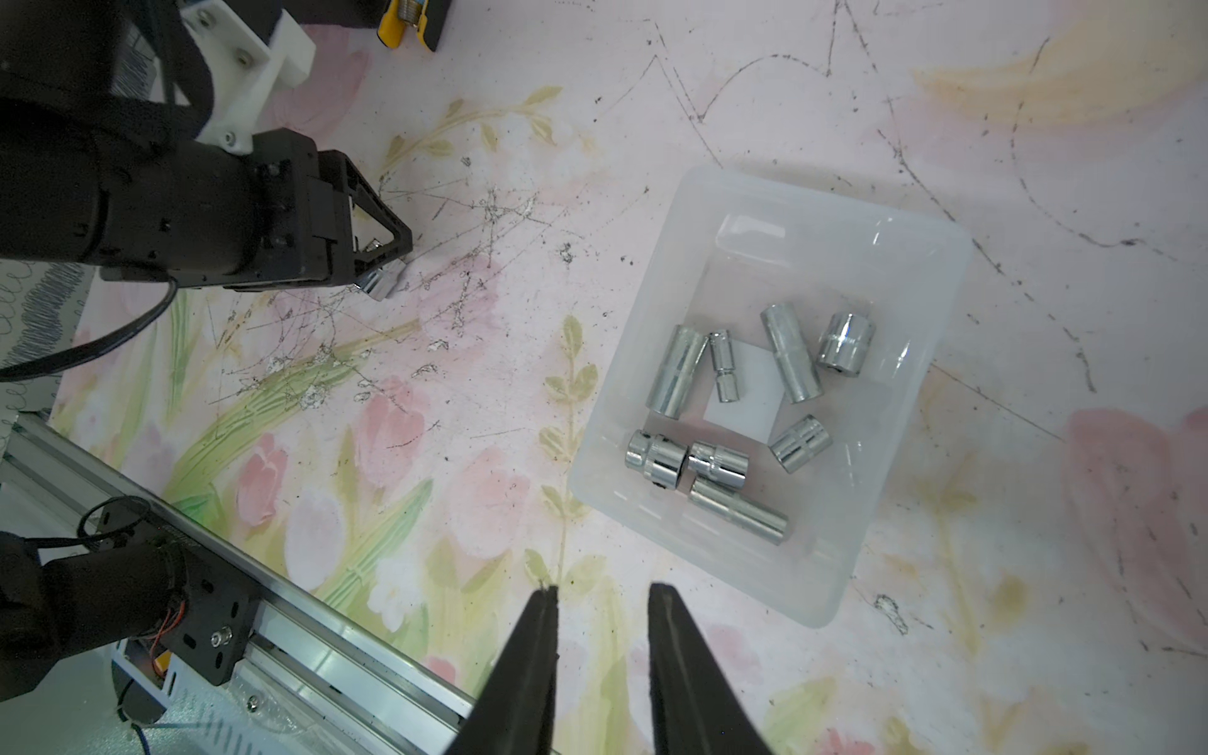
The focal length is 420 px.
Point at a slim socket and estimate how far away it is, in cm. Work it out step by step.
Location: (673, 381)
Endpoints: (661, 414), (693, 330)
Span in pixels = √((693 − 661)² + (414 − 330)²) = 90 px
Physical span ≈ 4.7 cm
Depth = focal length × physical span ÷ span in pixels = 420 × 4.7 ÷ 90 = 21.9 cm
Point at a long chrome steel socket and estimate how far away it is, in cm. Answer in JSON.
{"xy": [794, 363], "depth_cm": 21.3}
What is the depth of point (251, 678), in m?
0.31
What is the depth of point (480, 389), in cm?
28.6
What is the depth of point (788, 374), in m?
0.21
